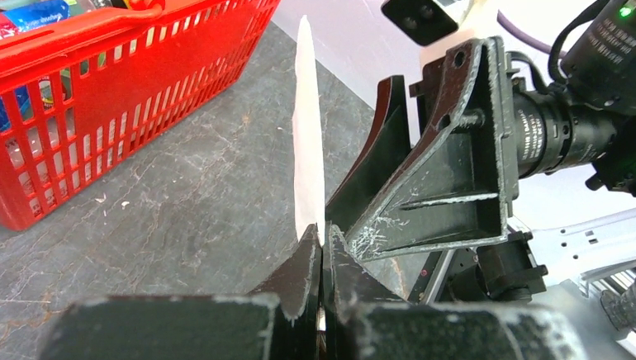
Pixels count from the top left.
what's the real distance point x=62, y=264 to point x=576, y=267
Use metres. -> 0.57 m
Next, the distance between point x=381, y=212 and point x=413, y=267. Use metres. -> 0.42 m
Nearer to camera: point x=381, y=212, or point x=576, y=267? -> point x=381, y=212
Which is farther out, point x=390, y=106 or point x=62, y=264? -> point x=62, y=264
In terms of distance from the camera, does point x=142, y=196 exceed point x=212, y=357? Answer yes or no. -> yes
